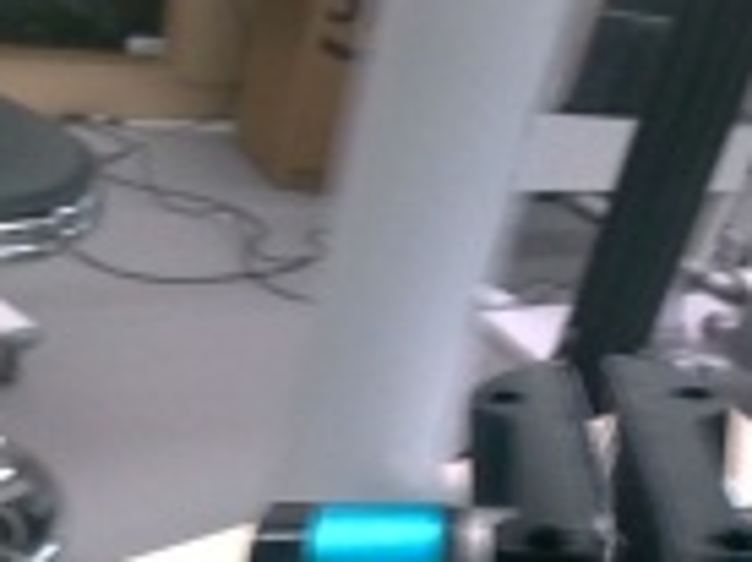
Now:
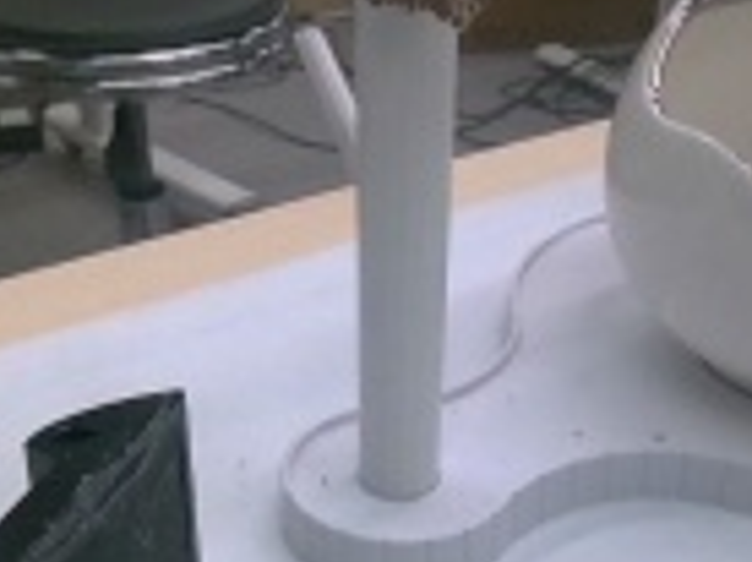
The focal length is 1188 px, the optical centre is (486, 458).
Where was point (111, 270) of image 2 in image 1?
out of view
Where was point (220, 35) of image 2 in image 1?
[21, 214]
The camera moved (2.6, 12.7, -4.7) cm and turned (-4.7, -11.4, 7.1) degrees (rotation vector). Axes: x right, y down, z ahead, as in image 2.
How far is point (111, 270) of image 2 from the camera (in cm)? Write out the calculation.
Match in image 1: out of view, so can't triangulate
Depth ~ 42.9 cm
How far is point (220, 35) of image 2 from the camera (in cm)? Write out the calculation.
Match in image 1: (21, 214)
Lens distortion: small
Without the rotation = (21, 214) rotated by (4.7, 11.4, -7.1) degrees = (240, 171)
Disparity in y = 171 - 35 = 136 px
Pixels from centre = 171 - 458 = -287 px
Depth = (focal length * move down - pixels from centre * move ahead) / disparity = (1188 * 12.7 - (-287) * (-4.7)) / 136 = (15087.6 - 1348.9) / 136 = 13738.7 / 136 = 101.0 cm
